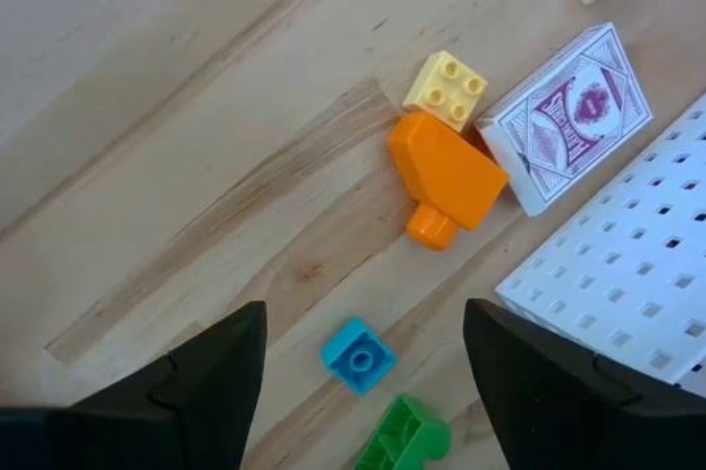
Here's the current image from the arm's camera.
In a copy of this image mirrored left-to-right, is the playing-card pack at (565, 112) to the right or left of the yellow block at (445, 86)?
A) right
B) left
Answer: B
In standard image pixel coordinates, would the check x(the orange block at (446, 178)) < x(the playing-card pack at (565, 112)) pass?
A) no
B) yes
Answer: B
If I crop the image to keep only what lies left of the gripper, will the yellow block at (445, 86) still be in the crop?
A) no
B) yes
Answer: A
